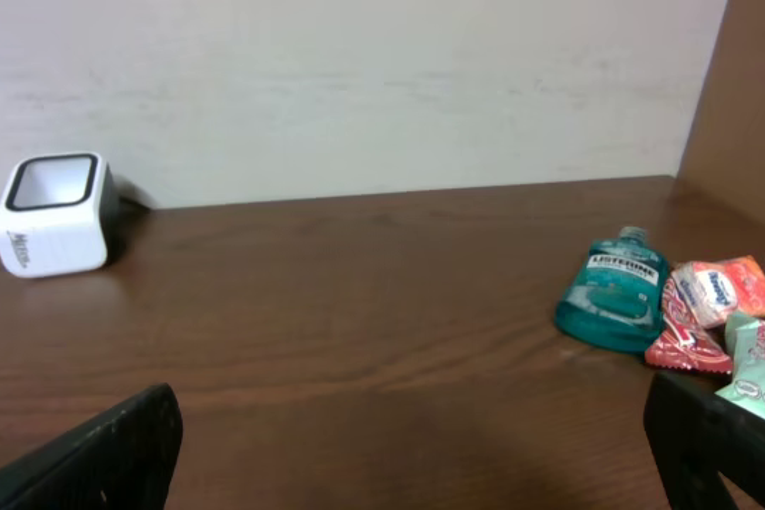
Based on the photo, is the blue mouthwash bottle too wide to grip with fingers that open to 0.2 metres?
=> no
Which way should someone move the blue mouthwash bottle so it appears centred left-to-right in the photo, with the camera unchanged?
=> left
